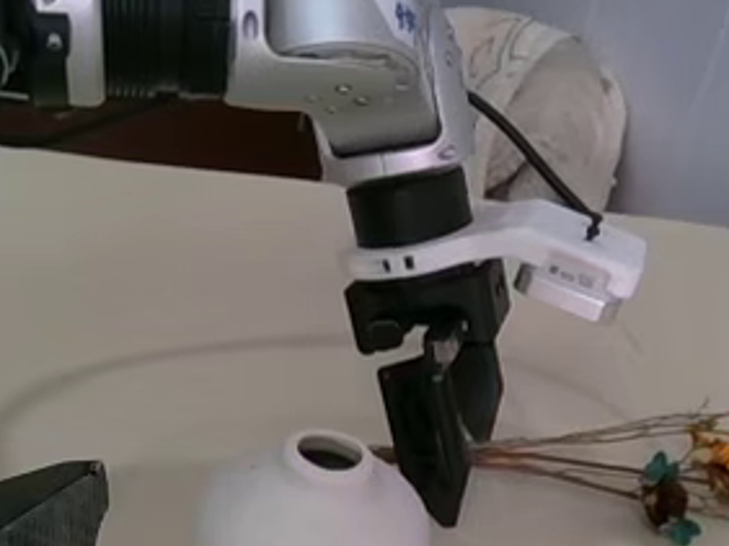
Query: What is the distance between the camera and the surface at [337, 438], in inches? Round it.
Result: Roughly 11 in from the viewpoint.
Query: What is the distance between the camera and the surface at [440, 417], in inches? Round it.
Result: Roughly 15 in from the viewpoint.
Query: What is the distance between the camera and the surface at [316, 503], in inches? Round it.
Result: Roughly 10 in from the viewpoint.
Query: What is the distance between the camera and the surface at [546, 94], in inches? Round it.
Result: Roughly 49 in from the viewpoint.
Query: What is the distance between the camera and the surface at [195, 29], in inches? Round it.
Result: Roughly 13 in from the viewpoint.
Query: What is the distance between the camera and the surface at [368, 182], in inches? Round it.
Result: Roughly 15 in from the viewpoint.
